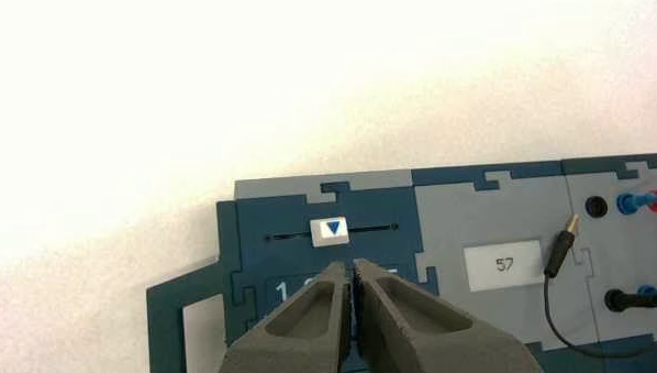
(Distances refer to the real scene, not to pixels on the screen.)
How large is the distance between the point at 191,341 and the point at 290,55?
8.53 inches

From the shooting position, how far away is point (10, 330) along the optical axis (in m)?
0.28

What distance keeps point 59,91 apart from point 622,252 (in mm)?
377

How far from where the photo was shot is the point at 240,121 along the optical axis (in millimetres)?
344

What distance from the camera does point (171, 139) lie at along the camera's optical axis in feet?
1.08

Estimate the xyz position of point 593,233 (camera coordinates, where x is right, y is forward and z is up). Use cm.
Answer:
(15.9, 28.7, -2.9)

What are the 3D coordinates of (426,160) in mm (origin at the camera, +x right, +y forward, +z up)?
(75, 369, 20)

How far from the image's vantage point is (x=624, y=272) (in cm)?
28.5

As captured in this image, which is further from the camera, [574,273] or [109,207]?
[109,207]

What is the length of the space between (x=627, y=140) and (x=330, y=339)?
1.383 feet

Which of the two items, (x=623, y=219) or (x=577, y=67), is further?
(x=577, y=67)

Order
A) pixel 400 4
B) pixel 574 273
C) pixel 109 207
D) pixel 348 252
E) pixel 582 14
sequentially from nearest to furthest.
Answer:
1. pixel 348 252
2. pixel 574 273
3. pixel 109 207
4. pixel 400 4
5. pixel 582 14

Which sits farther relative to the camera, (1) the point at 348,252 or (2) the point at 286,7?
(2) the point at 286,7

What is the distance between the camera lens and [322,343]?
0.09m

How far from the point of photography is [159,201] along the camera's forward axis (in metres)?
0.32

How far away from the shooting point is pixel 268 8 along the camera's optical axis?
14.52 inches

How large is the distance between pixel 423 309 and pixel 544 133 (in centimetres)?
34.5

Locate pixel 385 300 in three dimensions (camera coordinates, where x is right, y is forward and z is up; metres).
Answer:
(0.012, 0.103, -0.025)

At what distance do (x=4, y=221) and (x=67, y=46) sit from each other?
0.13 m

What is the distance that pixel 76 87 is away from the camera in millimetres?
324

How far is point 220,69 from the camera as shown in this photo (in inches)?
13.75

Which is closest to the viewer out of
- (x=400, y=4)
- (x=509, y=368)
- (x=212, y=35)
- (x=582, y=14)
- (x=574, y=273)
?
(x=509, y=368)

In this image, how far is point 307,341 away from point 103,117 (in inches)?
11.47
